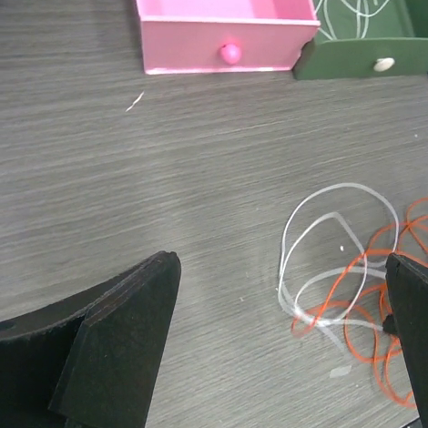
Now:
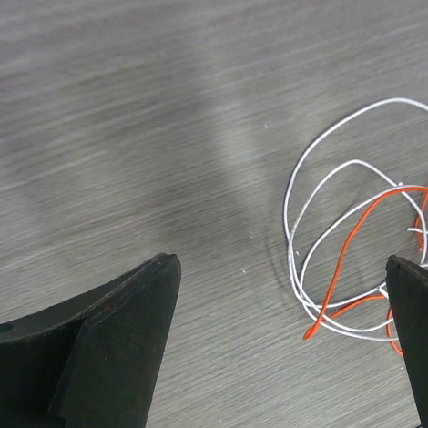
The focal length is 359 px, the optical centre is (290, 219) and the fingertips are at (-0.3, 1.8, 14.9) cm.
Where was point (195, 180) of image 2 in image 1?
[214, 238]
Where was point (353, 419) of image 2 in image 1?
out of view
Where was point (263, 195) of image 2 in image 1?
[257, 249]
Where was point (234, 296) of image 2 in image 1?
[235, 317]
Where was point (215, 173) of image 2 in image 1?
[227, 234]
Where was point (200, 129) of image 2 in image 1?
[219, 209]
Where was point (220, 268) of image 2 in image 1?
[227, 296]
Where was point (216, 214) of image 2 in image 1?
[225, 260]
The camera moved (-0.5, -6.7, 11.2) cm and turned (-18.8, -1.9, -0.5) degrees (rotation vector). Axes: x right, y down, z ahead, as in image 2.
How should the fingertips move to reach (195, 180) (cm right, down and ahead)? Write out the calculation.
Same point in image 1: (214, 238)
Lens distortion: small
With the camera's turn undone = (214, 238) rotated by (18.8, 1.9, 0.5) degrees = (224, 117)
Disparity in y = 117 - 180 = -63 px
Pixels from centre = 117 - 219 = -102 px
Depth = (focal length × move down - pixels from centre × move ahead) / disparity = (359 × (-6.7) - (-102) × 11.2) / (-63) = (-2405.3 - (-1142.4)) / (-63) = -1262.9 / (-63) = 20.0 cm
Right of the camera = (x - centre x) × depth / focal length = (195 - 290) × 20.0 / 359 = -5.3 cm
Down from the camera = (y - centre y) × depth / focal length = (180 - 219) × 20.0 / 359 = -2.2 cm
From the fingertips = (right, down, depth) - fingertips = (-5.3, -2.2, 20.0) - (-0.3, 1.8, 14.9) = (-5.0, -4.0, 5.1) cm
Between the fingers? no
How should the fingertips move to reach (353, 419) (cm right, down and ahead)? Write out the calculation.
Same point in image 1: out of view, so can't triangulate
Depth by eye ≈ 25.9 cm
Right of the camera ≈ 4.6 cm
Down from the camera ≈ 14.6 cm
From the fingertips = (right, down, depth) - fingertips = (4.6, 14.6, 25.9) - (-0.3, 1.8, 14.9) = (4.9, 12.8, 11.0) cm
Between the fingers? no
